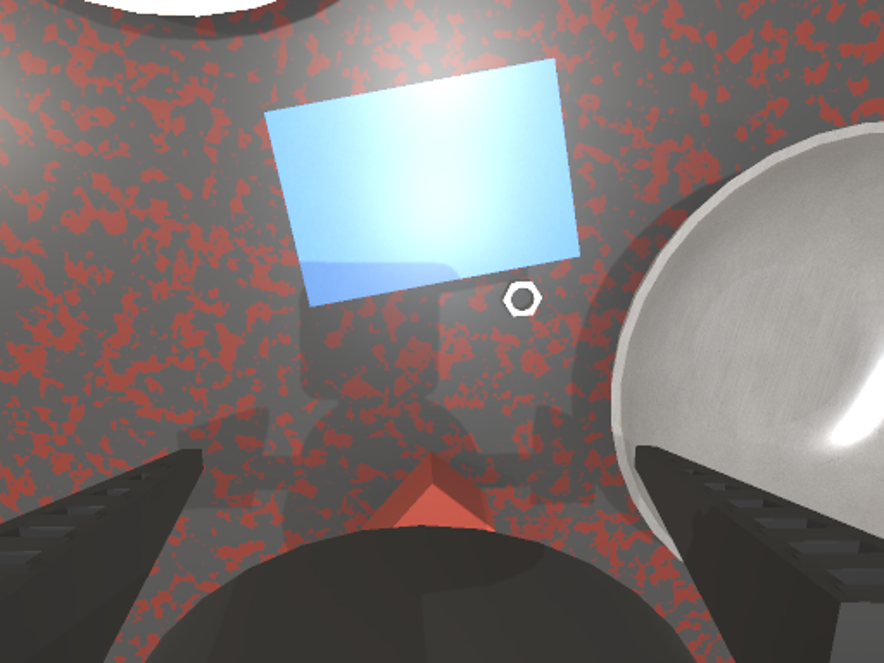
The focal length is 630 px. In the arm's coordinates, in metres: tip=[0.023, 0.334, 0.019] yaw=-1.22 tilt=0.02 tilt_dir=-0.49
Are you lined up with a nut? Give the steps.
Nut: pixel (529, 306)
Spot straight below the gripper: (417, 336)
Error right in the image ≈ 0.042 m
Error up in the image ≈ 0.012 m
Image right, in the arm's axes = (cos(yaw), sin(yaw)) = (cos(-1.22), sin(-1.22)) = (0.344, -0.939)
Image up, in the arm's axes = (-sin(yaw), cos(yaw)) = (0.939, 0.344)
Move = error right * image right + error up * image up = 0.042 * (0.344, -0.939) + 0.012 * (0.939, 0.344) = (0.026, -0.035) m
New position = tip + move = (0.023, 0.334) + (0.026, -0.035) = (0.049, 0.299) m
Length of the move = sqrt(0.026^2 + (-0.035)^2) = 0.044 m
Lined up (within 0.02 m)? 0.044 >= 0.02, so no
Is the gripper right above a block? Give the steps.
Block: pixel (434, 499)
Spot straight below the gripper: (417, 336)
Error right in the image ≈ 0.006 m
Error up in the image ≈ -0.054 m
Image right, in the arm's axes = (cos(yaw), sin(yaw)) = (cos(-1.22), sin(-1.22)) = (0.344, -0.939)
Image up, in the arm's axes = (-sin(yaw), cos(yaw)) = (0.939, 0.344)
Move = error right * image right + error up * image up = 0.006 * (0.344, -0.939) + (-0.054) * (0.939, 0.344) = (-0.049, -0.024) m
New position = tip + move = (0.023, 0.334) + (-0.049, -0.024) = (-0.026, 0.310) m
Length of the move = sqrt((-0.049)^2 + (-0.024)^2) = 0.055 m
Lined up (within 0.02 m)? 0.055 >= 0.02, so no
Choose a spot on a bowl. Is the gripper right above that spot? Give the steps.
Bowl: pixel (769, 335)
Spot straight below the gripper: (417, 336)
Error right in the image ≈ 0.137 m
Error up in the image ≈ 0.000 m
Image right, in the arm's axes = (cos(yaw), sin(yaw)) = (cos(-1.22), sin(-1.22)) = (0.344, -0.939)
Image up, in the arm's axes = (-sin(yaw), cos(yaw)) = (0.939, 0.344)
Move = error right * image right + error up * image up = 0.137 * (0.344, -0.939) + 0.000 * (0.939, 0.344) = (0.047, -0.129) m
New position = tip + move = (0.023, 0.334) + (0.047, -0.129) = (0.070, 0.205) m
Length of the move = sqrt(0.047^2 + (-0.129)^2) = 0.137 m
Lined up (within 0.02 m)? 0.137 >= 0.02, so no
